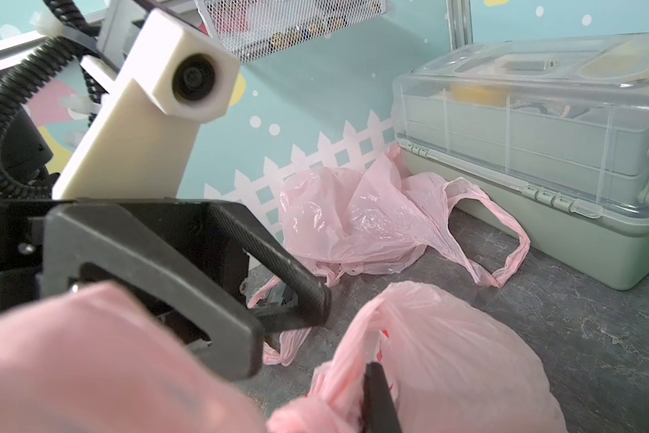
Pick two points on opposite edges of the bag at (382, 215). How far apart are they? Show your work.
Real size ~ 35.8 cm
Endpoints: (279, 215), (512, 216)
Apparent size = sqrt((512 - 279)**2 + (216 - 215)**2) = 233 px
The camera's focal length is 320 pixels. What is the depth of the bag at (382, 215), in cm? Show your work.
Distance = focal length * real size / apparent size = 320 * 35.8 / 233 = 49.2 cm
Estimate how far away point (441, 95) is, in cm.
48.9
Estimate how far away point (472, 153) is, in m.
0.469
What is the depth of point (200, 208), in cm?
15.7
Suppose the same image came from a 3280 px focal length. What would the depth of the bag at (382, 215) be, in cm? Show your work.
Distance = focal length * real size / apparent size = 3280 * 35.8 / 233 = 504.0 cm
